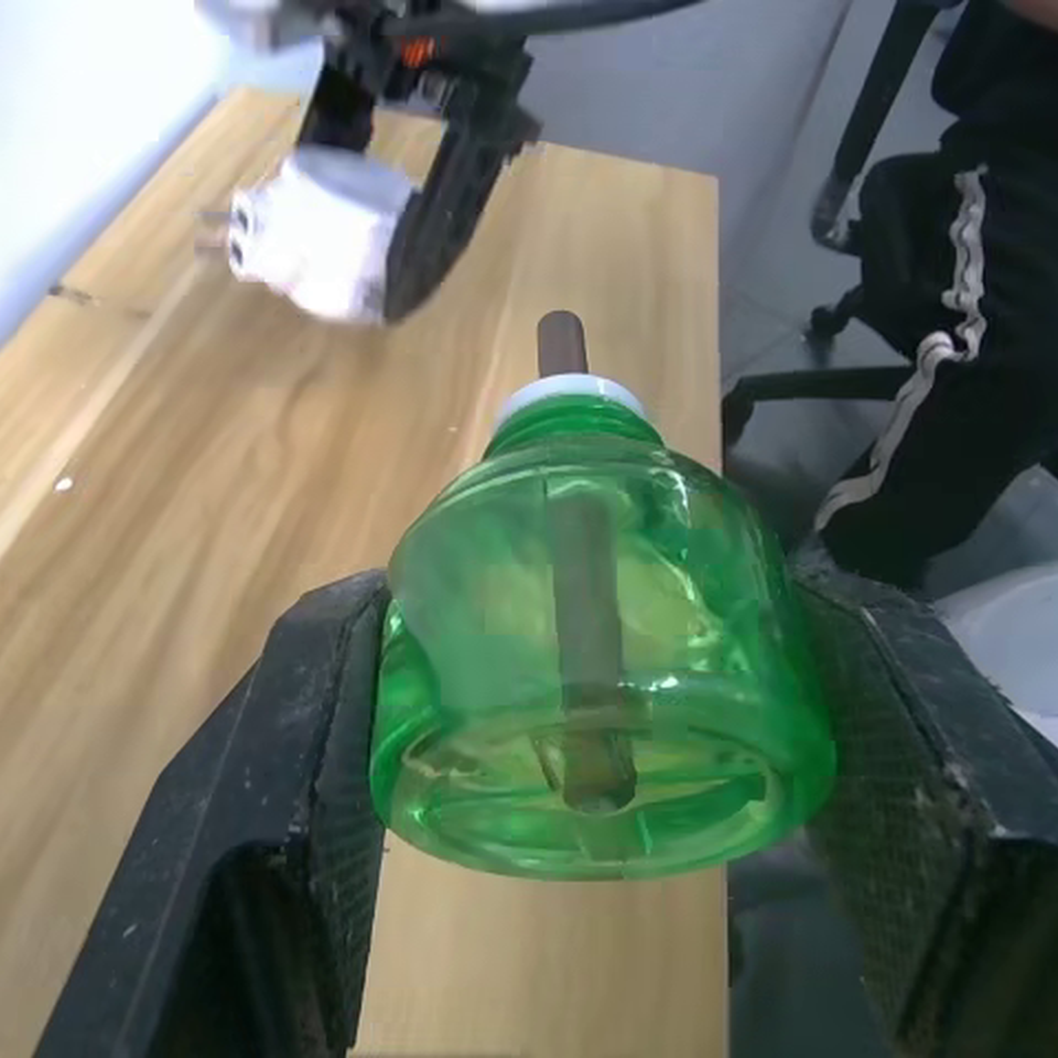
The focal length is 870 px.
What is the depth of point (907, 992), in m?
0.07
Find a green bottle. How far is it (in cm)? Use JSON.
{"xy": [602, 710], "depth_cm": 6.9}
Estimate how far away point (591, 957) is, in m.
0.23
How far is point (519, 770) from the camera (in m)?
0.08
